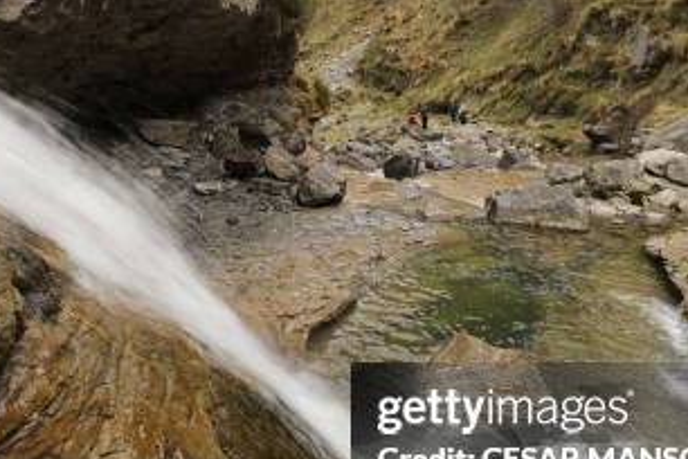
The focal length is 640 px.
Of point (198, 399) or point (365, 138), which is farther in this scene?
point (365, 138)

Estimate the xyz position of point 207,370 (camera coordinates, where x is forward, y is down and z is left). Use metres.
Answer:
(3.29, 0.76, 0.74)

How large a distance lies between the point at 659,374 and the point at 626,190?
8.11 meters

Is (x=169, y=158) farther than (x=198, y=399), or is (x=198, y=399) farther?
(x=169, y=158)

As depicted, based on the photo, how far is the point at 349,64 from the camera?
1498 inches

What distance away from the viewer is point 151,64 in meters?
11.3

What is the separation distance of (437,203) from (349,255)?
14.4 feet

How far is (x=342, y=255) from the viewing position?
28.9ft

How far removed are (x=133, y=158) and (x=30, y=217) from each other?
252 inches

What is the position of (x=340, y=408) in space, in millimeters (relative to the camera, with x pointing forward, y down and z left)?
(5166, 1464, 52)

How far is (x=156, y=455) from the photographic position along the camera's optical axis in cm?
226

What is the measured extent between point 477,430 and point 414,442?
511mm

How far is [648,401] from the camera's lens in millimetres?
5848

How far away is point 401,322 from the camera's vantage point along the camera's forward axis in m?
7.11

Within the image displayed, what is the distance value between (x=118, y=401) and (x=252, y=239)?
666cm

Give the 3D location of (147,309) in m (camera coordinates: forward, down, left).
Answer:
(4.20, 0.55, 1.37)

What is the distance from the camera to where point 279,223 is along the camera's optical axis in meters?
9.91

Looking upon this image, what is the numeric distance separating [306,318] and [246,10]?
6.92m

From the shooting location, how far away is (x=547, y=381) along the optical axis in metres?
5.89

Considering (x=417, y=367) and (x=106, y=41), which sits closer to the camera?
(x=417, y=367)

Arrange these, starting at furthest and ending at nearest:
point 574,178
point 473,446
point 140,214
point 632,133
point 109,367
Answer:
point 632,133, point 574,178, point 140,214, point 473,446, point 109,367

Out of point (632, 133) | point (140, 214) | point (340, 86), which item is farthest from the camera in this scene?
point (340, 86)

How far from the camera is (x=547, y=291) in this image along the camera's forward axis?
852 cm
